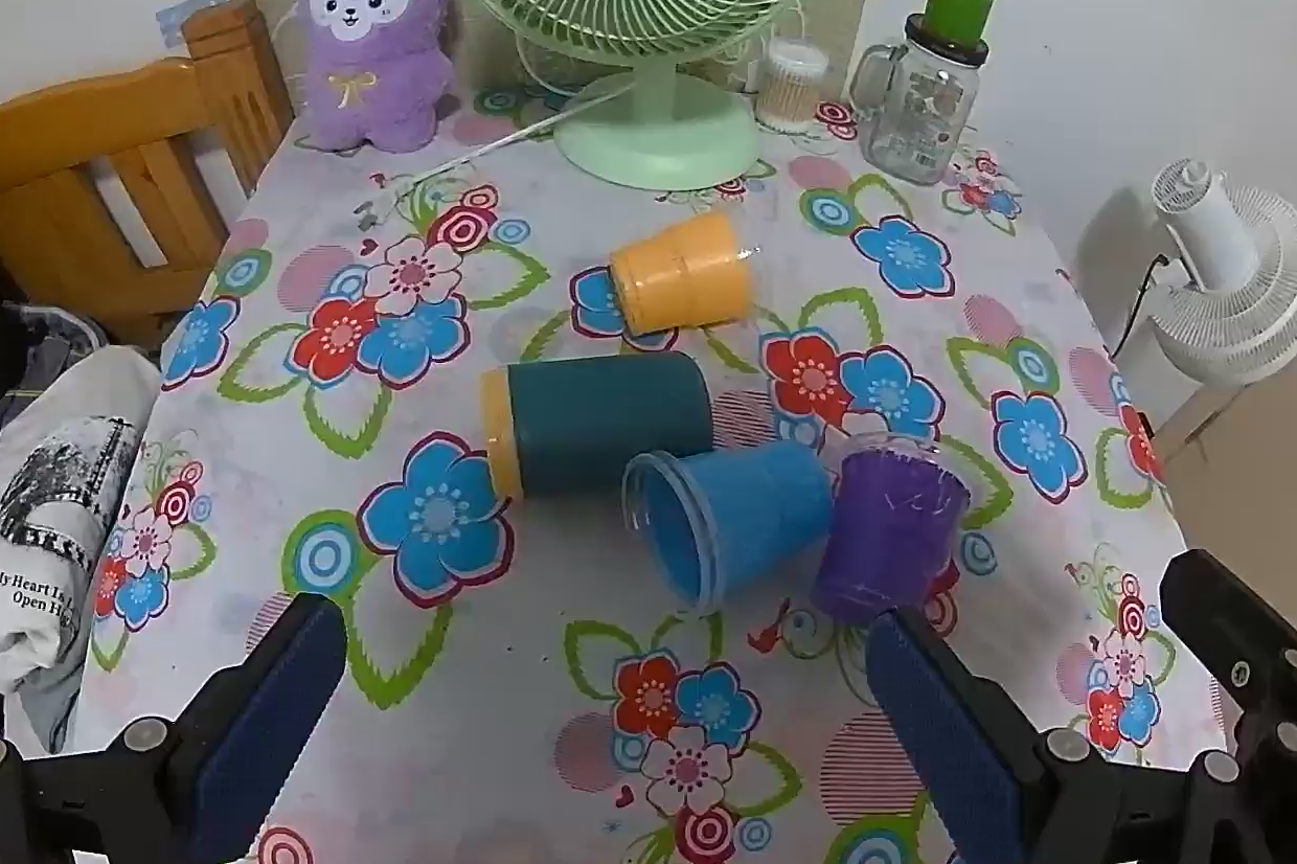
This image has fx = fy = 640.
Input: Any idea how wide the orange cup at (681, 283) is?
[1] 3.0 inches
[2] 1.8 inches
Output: 1
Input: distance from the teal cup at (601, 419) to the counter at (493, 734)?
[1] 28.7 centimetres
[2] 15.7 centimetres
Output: 2
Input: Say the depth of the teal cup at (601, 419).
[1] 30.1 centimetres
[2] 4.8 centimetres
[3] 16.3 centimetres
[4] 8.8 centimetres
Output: 1
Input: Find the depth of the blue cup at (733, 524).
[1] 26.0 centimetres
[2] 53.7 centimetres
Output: 1
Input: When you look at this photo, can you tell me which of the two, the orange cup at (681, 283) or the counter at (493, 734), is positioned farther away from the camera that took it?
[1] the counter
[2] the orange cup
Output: 2
